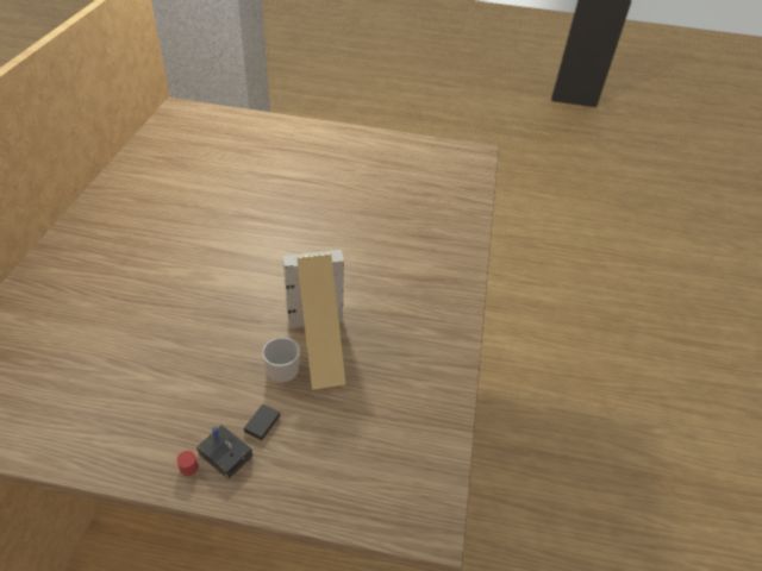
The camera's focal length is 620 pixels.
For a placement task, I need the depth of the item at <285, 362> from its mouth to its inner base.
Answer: 5 centimetres.
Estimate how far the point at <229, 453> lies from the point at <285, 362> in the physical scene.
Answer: 22 centimetres.
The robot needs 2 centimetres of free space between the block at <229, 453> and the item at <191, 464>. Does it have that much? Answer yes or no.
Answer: No.
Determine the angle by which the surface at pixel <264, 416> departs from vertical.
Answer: 90 degrees.
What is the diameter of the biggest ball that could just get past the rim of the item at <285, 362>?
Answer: 6 centimetres.
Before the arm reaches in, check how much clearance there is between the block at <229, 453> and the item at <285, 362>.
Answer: 13 centimetres.
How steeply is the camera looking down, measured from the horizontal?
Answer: 45 degrees.
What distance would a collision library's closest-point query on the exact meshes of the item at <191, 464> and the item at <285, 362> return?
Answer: 19 centimetres.
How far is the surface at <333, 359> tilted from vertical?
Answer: 42 degrees.
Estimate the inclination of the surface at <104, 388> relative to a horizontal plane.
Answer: 0 degrees.
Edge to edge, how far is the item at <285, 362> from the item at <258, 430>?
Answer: 6 centimetres.
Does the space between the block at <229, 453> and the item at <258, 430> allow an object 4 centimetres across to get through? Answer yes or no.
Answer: No.
